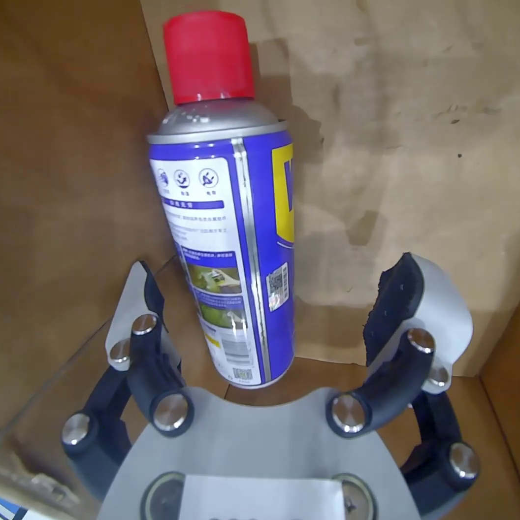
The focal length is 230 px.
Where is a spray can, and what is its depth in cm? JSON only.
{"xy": [221, 156], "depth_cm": 7.7}
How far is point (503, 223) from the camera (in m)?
0.124
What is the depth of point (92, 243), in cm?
9.1
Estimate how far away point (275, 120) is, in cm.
8.6
